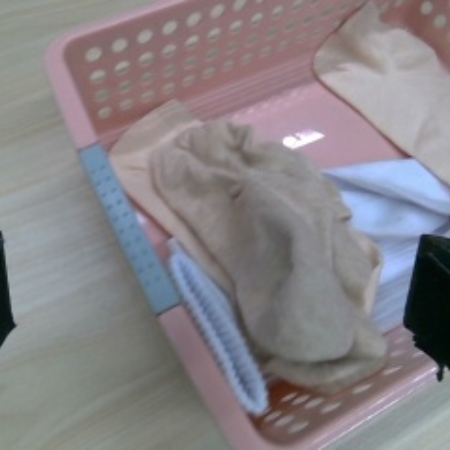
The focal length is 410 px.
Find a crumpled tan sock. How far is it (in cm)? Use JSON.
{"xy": [274, 248], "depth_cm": 20.4}
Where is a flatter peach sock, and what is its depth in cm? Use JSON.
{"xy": [428, 113], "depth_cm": 28.7}
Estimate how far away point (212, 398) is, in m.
0.142
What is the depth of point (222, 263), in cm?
22.9
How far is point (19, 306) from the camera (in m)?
0.235
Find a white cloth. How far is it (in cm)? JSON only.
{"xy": [420, 205], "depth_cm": 22.9}
